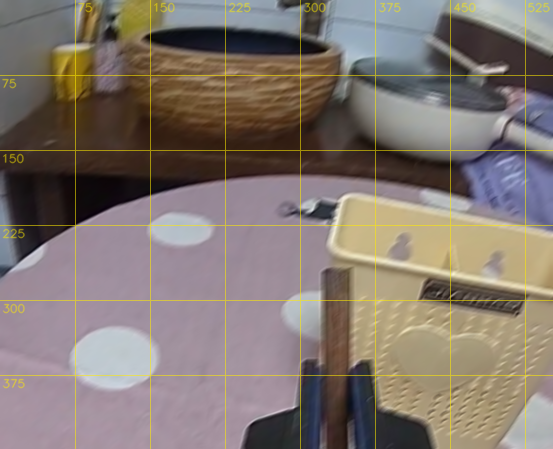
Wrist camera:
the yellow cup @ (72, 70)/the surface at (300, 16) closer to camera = The yellow cup @ (72, 70).
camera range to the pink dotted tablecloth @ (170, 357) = 0.38 metres.
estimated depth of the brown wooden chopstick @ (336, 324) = 0.11 metres.
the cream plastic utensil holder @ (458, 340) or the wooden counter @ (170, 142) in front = The cream plastic utensil holder.
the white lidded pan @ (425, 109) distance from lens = 0.75 metres.
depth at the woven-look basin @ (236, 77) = 0.73 metres.
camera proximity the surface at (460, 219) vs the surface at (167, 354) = The surface at (460, 219).
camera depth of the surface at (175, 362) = 0.38 metres.
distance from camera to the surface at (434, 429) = 0.29 metres.
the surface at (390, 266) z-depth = 0.24 metres.
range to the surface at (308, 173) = 0.76 metres.
